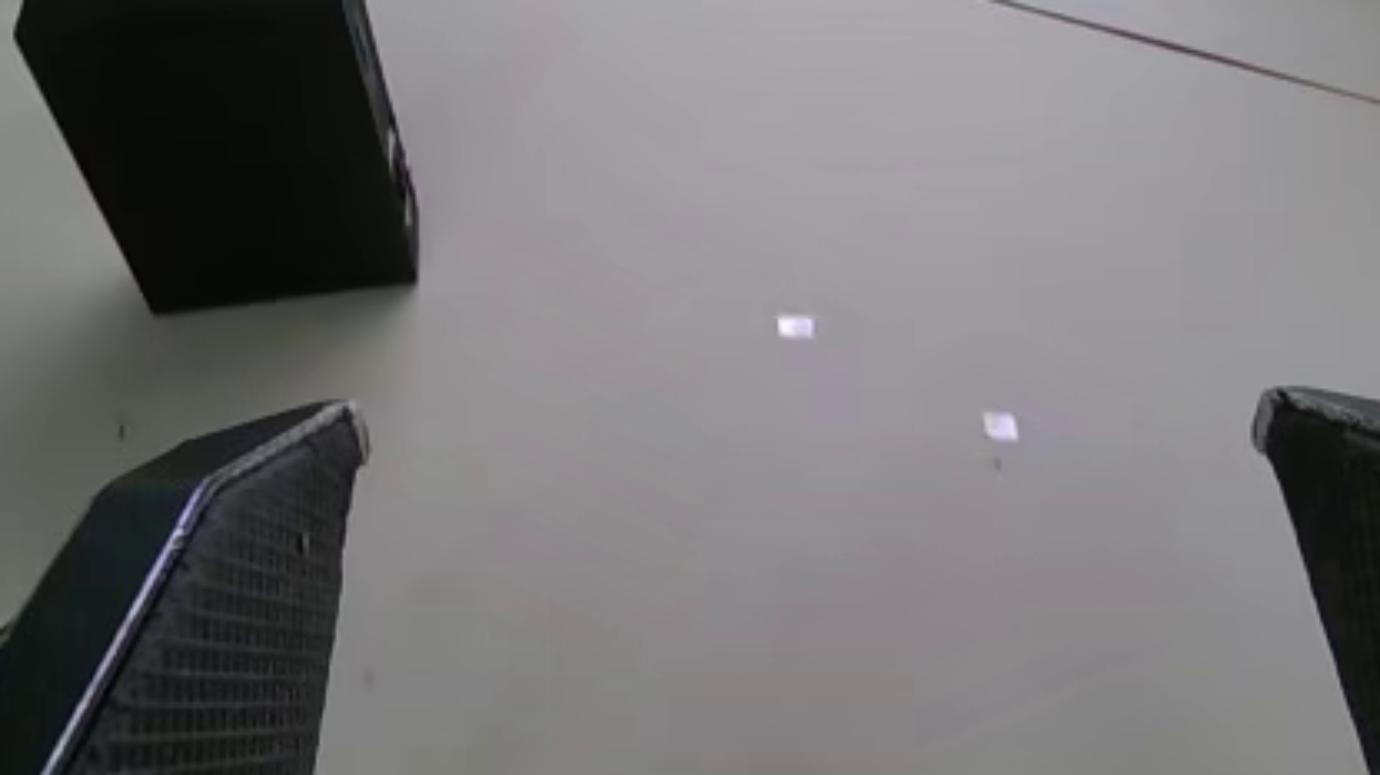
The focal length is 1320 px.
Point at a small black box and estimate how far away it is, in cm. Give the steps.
Position in the image: (211, 74)
Edge pixels: (67, 142), (387, 103)
Span in the image = √((387 - 67)² + (142 - 103)²) = 322 px
Physical span ≈ 4.6 cm
Distance from the camera = focal length × physical span / span in the image = 1320 × 4.6 / 322 = 18.9 cm
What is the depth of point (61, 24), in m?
0.17
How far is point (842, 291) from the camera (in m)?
0.21
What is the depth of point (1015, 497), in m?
0.17
